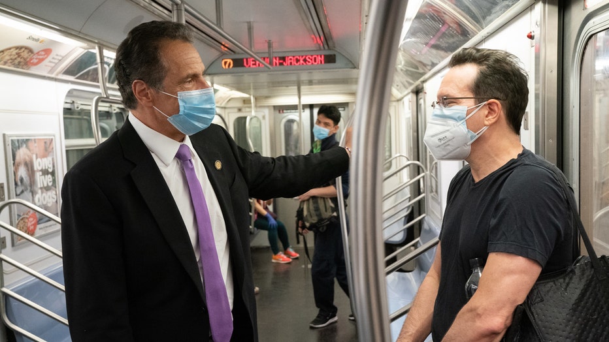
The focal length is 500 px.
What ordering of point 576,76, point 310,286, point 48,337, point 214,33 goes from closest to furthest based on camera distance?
point 576,76 → point 48,337 → point 214,33 → point 310,286

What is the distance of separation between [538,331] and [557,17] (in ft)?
5.04

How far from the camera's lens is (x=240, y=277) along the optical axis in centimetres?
172

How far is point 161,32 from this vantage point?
1693 mm

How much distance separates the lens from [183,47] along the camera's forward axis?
1729 millimetres

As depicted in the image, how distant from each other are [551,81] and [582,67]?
6.9 inches

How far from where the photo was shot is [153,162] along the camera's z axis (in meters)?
1.62

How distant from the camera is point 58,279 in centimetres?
468

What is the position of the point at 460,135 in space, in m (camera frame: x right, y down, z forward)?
(0.51, -0.12, 1.62)

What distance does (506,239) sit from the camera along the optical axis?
1285mm

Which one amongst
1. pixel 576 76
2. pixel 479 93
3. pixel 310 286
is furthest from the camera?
pixel 310 286

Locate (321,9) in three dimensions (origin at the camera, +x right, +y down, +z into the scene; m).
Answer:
(0.15, -1.41, 4.32)

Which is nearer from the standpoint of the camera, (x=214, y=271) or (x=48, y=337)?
(x=214, y=271)

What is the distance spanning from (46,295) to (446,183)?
3.73 metres

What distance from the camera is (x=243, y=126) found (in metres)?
8.63

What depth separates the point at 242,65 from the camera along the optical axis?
623 cm

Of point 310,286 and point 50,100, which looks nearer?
point 50,100

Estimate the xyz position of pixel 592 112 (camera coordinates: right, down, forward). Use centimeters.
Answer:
(116, -24, 200)

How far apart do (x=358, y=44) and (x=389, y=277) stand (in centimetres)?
261

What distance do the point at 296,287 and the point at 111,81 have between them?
329cm

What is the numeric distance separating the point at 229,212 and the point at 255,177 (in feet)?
1.02

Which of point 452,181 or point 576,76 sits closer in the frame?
point 452,181

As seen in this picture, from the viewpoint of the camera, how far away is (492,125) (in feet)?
5.19
